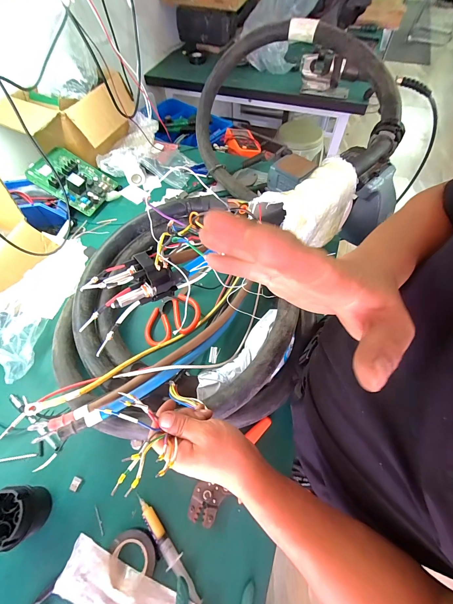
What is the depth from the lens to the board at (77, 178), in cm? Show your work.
Opposite edges: (39, 159), (107, 201)
Actual span parallel to the image plane: about 22.4 cm
Span in pixels = sqrt((107 - 39)^2 + (201 - 159)^2) = 80 px
Focal length: about 260 px
Distance = focal length * actual span / span in pixels = 260 * 22.4 / 80 = 72.8 cm
